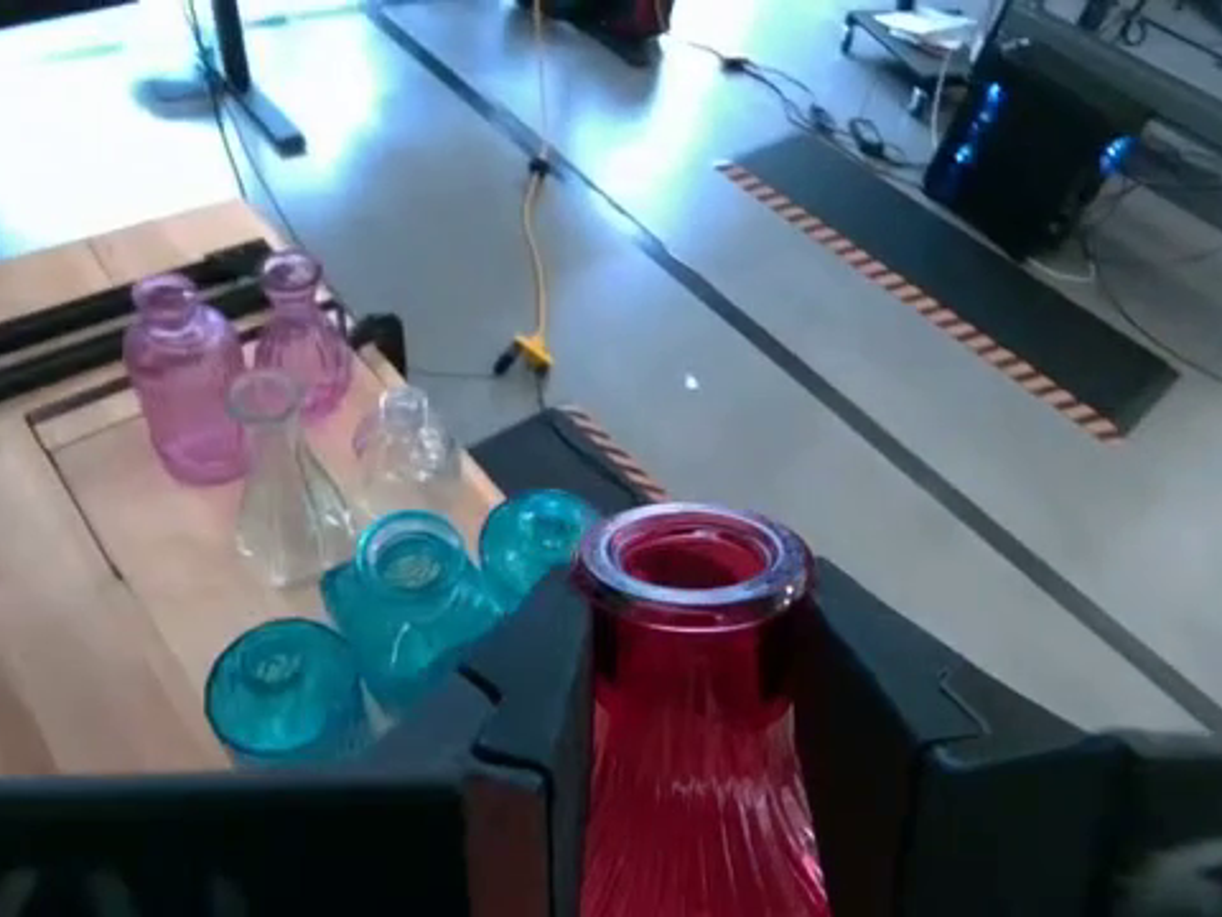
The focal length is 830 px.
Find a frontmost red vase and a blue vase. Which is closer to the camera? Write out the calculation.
Frontmost red vase: pixel (668, 734), depth ≈ 9.4 cm
Blue vase: pixel (413, 602), depth ≈ 35.3 cm
Comparison: 9.4 < 35.3
Closer to the camera: frontmost red vase
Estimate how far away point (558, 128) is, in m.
2.77
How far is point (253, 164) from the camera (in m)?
2.40
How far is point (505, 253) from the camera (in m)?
2.30
